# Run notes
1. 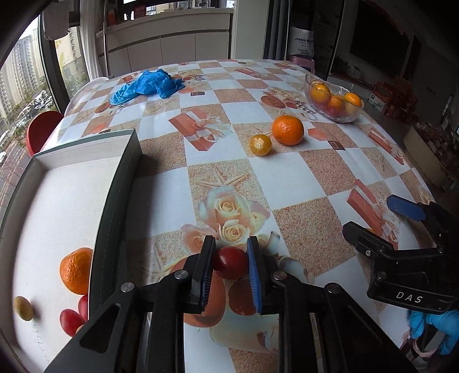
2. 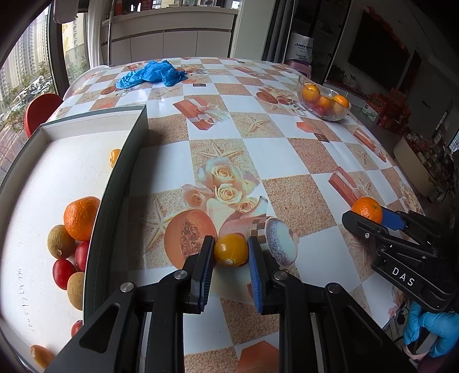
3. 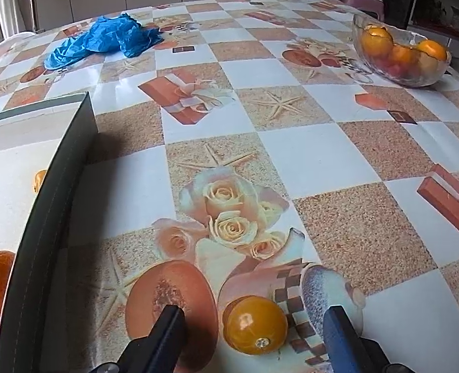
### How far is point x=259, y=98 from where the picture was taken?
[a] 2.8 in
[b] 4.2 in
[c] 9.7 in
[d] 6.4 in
c

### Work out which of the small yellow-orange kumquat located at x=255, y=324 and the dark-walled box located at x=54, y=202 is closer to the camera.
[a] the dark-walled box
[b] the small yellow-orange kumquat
b

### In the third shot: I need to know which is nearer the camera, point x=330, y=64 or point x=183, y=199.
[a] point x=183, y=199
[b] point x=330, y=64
a

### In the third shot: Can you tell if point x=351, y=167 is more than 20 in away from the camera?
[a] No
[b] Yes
a

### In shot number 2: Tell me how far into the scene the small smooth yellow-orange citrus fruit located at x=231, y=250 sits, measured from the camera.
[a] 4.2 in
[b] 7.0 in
a

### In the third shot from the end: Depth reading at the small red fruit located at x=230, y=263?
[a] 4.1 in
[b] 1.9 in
a

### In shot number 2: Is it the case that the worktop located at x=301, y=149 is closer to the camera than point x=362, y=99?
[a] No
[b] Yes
b

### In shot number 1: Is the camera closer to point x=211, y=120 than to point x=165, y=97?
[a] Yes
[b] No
a

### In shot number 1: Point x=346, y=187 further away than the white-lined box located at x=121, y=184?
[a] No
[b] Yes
b

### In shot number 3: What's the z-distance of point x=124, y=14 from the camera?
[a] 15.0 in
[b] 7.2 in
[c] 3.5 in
a

